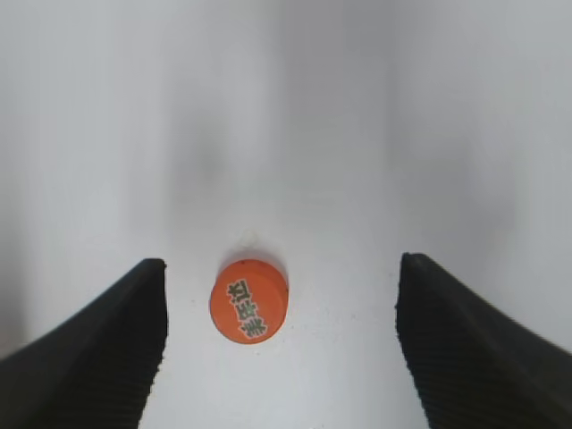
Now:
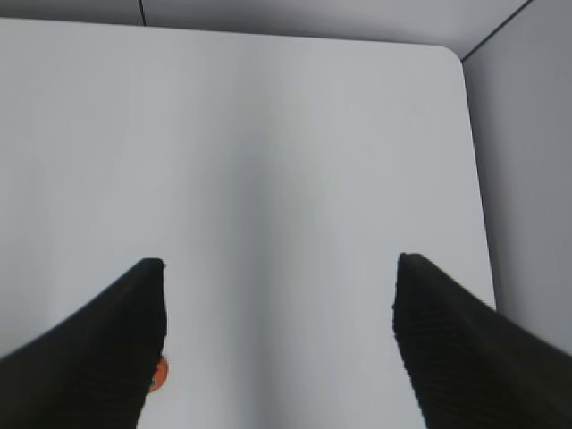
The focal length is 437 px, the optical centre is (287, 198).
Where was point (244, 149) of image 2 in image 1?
out of view
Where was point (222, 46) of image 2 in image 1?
out of view
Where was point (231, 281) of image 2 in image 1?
[417, 47]
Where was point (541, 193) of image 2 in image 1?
out of view
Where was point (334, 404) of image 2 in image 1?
out of view
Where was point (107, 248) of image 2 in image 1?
out of view
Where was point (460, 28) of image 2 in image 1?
out of view
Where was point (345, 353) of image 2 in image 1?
out of view
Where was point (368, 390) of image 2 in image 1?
out of view
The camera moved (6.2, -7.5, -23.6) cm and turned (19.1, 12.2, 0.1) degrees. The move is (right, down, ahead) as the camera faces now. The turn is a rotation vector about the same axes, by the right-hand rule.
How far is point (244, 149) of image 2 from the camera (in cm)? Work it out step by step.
Same point in image 1: out of view, so can't triangulate
Depth by eye ≈ 43.0 cm
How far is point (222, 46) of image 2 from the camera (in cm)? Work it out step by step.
Same point in image 1: out of view, so can't triangulate
Depth by eye ≈ 44.9 cm
